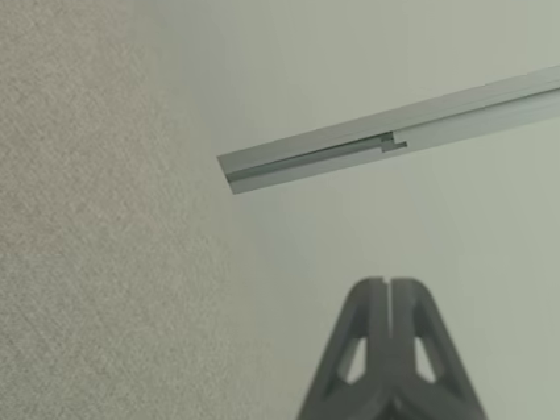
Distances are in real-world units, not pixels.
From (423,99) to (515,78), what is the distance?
0.106 metres

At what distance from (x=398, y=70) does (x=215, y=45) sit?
0.200 metres

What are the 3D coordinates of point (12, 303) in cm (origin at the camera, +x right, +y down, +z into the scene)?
(-9.5, 3.4, 25.1)

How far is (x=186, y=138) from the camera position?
1.525 ft

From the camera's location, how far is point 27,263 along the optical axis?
0.864 feet

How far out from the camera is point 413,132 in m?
0.741

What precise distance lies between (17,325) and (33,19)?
149mm

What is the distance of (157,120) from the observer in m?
0.424

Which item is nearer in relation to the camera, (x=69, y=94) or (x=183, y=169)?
(x=69, y=94)

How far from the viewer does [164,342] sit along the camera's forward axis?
1.123 feet

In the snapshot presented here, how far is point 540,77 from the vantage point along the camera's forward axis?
688mm

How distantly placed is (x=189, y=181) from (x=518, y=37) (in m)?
0.423

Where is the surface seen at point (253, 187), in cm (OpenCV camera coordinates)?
(-2.9, -2.7, 80.6)

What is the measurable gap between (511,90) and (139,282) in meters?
0.520

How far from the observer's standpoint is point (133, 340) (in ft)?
1.033

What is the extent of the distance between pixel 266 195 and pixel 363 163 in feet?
0.415

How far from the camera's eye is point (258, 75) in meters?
0.737

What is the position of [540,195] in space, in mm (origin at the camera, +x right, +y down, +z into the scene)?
(318, -20, 749)

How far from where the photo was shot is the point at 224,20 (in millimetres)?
714
